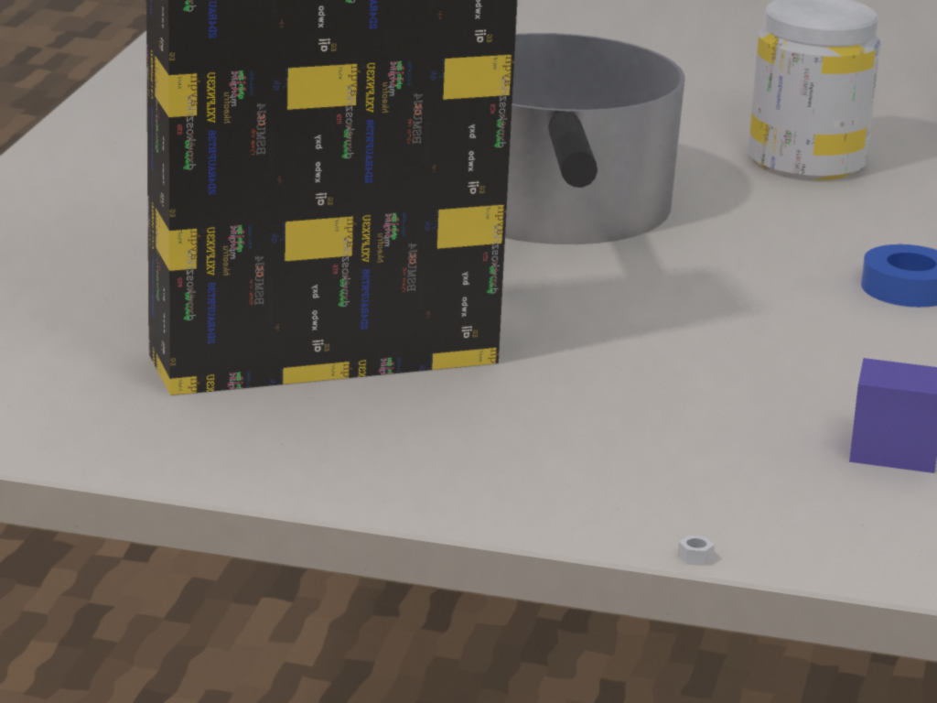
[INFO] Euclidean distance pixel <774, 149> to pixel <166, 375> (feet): 2
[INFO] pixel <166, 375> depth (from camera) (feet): 5
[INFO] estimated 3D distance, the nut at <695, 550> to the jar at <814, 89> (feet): 2
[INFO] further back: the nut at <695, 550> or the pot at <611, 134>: pot
